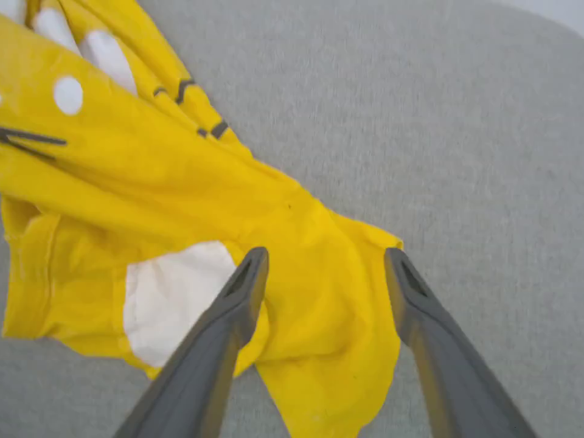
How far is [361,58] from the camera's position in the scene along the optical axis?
0.774 feet

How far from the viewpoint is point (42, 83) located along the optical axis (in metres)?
0.172

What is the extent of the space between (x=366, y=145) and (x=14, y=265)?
0.201 meters

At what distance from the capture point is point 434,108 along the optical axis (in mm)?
218

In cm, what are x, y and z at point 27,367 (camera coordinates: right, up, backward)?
(-13.2, -7.4, -15.5)

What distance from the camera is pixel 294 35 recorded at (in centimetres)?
24.2

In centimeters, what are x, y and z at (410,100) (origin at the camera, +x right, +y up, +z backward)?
(8.9, 8.9, -22.0)

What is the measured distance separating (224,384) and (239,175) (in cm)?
11.5

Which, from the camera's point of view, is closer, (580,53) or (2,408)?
(2,408)

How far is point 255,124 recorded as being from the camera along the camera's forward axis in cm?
20.4

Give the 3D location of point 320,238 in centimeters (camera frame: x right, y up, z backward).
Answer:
(1.5, -1.0, -15.7)

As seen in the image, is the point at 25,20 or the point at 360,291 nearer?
the point at 360,291

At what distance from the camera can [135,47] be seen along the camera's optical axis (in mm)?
212

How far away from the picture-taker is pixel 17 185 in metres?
0.158

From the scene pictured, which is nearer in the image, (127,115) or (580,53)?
(127,115)

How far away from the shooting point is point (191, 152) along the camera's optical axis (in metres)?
0.168

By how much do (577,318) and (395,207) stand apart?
13.9cm

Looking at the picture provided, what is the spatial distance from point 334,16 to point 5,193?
25.5cm

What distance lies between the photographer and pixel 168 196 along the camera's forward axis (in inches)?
6.78

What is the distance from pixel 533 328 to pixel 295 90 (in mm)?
220

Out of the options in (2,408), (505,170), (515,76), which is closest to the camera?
(2,408)

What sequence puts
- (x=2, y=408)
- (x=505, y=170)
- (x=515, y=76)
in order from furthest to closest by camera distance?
(x=515, y=76) > (x=505, y=170) > (x=2, y=408)

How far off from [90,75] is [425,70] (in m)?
0.224
